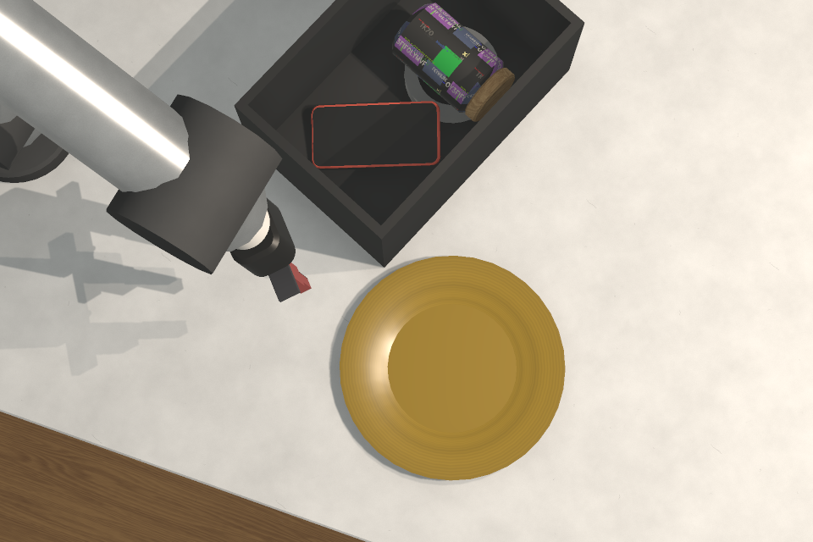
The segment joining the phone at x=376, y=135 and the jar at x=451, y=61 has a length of 12 cm.
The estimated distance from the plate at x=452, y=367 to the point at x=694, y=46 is 45 cm.
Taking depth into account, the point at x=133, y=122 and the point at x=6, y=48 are 12 cm apart.
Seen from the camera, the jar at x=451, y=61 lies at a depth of 175 cm.
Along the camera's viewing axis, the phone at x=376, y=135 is 181 cm out.
